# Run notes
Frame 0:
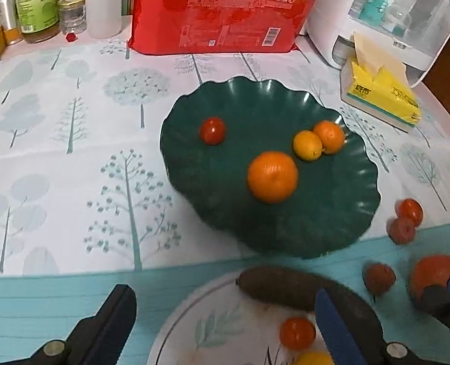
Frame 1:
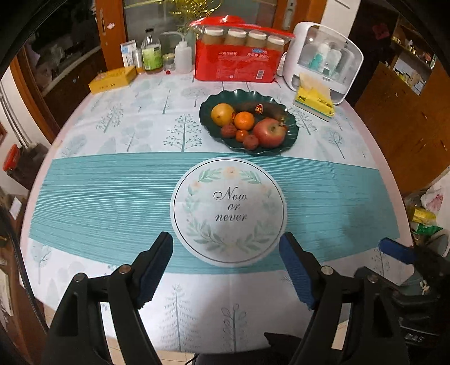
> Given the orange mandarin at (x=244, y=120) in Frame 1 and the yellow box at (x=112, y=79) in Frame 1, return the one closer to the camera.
Pretty sure it's the orange mandarin.
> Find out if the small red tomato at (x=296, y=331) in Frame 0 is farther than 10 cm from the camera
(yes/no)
yes
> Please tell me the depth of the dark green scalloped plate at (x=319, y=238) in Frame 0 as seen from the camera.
Its depth is about 25.3 cm.
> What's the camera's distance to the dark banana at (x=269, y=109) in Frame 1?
Its depth is about 33.8 cm.
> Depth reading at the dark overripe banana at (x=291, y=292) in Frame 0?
Roughly 21.0 cm from the viewpoint.
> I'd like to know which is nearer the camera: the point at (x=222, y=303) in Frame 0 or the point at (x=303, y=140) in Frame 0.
Closer: the point at (x=222, y=303) in Frame 0
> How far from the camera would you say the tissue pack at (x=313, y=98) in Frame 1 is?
It's about 42.4 cm away.
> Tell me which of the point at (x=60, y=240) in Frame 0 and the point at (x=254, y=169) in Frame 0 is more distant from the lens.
The point at (x=254, y=169) in Frame 0 is farther.
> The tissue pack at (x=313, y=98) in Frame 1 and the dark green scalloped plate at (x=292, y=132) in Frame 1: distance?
Roughly 18.8 cm.
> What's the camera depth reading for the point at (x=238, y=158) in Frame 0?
Close to 30.7 cm.
